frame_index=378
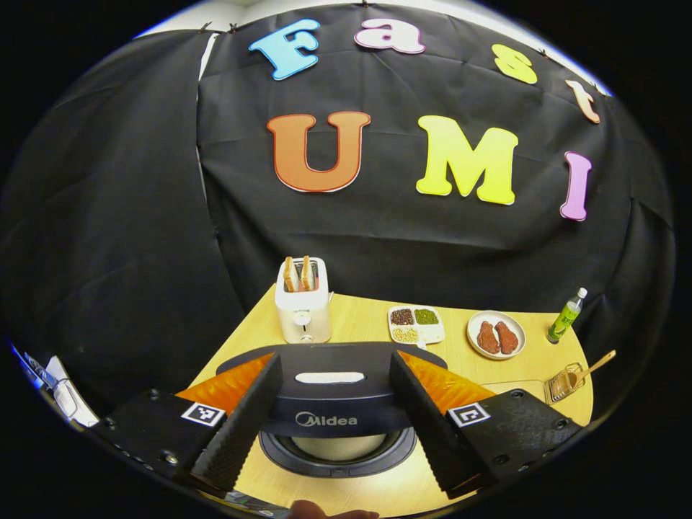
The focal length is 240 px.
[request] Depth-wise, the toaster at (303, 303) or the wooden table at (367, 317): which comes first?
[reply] The toaster
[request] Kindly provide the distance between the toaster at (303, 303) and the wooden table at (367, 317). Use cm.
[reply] 24.7 cm
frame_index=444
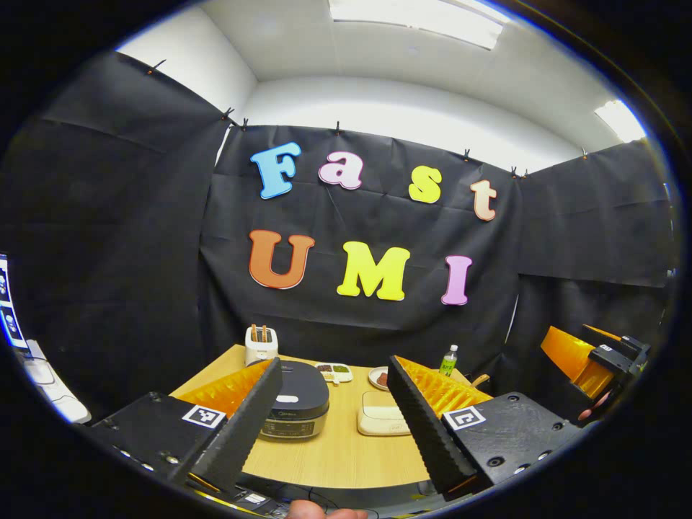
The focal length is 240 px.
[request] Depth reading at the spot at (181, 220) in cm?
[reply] 84.0 cm
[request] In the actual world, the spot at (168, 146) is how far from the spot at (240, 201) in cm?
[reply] 51.4 cm
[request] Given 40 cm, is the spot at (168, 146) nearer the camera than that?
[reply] No
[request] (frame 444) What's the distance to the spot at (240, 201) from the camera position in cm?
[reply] 105.8 cm
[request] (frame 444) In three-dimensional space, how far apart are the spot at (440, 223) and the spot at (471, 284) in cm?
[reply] 40.1 cm
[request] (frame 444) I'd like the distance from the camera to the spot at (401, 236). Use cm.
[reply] 112.7 cm
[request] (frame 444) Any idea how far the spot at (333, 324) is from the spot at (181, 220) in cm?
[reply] 92.1 cm
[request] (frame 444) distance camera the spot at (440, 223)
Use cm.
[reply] 113.7 cm
